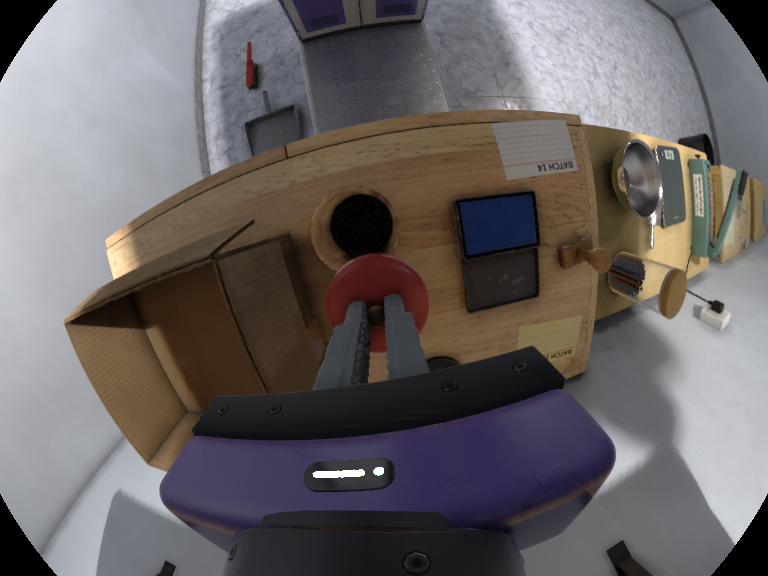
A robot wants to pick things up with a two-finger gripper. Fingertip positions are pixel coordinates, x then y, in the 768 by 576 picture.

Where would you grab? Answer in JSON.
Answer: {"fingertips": [[573, 269], [606, 242]]}

